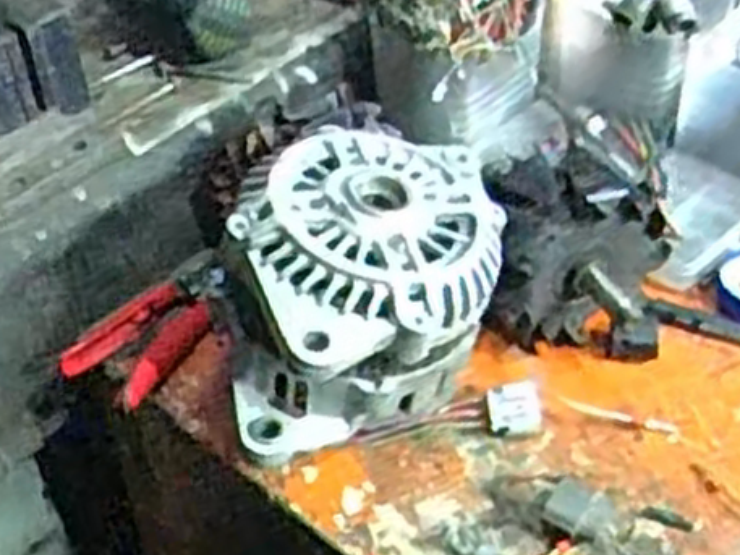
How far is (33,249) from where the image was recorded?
2.267ft

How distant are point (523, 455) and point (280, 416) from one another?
13.9cm

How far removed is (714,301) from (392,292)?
255 mm

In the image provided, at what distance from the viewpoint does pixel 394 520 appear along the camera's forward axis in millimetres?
616

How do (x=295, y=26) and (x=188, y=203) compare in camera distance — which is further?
(x=295, y=26)

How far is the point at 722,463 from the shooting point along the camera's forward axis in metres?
0.638

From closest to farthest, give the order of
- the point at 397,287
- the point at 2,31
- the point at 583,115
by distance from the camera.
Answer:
the point at 397,287 < the point at 2,31 < the point at 583,115

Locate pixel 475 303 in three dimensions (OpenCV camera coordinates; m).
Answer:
(0.052, 0.013, 0.590)

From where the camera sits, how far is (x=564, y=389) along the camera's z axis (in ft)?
2.216

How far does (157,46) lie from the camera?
0.805 metres

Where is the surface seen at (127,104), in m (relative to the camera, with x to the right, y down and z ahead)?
(-0.162, -0.115, 0.774)

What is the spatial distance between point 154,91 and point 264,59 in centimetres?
8.2

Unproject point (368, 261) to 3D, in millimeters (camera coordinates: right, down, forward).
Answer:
(-1, -8, 569)

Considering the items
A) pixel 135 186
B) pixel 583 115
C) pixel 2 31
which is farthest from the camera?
pixel 583 115

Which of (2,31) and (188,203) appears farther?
(188,203)

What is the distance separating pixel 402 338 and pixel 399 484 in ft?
0.363

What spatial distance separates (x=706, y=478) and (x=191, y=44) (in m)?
0.420

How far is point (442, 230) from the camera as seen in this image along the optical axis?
1.970ft

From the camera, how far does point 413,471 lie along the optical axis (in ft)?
2.093

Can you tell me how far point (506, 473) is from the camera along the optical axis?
2.092 ft

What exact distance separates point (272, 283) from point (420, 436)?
0.468ft

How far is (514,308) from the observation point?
664 mm

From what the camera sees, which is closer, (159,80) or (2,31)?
(2,31)
